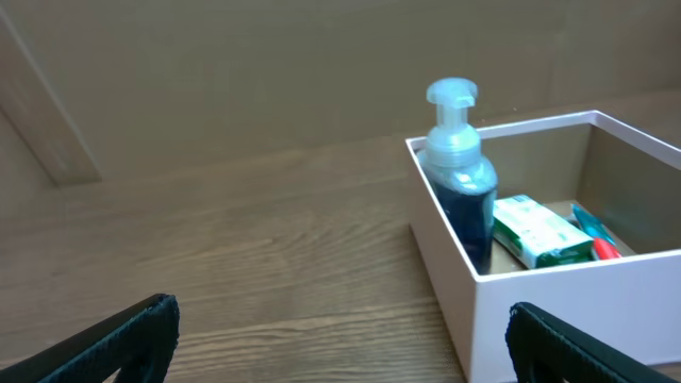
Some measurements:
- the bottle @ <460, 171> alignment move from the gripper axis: Right by 9.1 centimeters; down by 2.9 centimeters
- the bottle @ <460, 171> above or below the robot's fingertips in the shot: Above
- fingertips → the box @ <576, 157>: 35.6 centimeters
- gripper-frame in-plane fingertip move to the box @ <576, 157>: Right by 23.9 centimeters; down by 5.0 centimeters
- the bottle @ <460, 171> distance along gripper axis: 17.3 centimeters
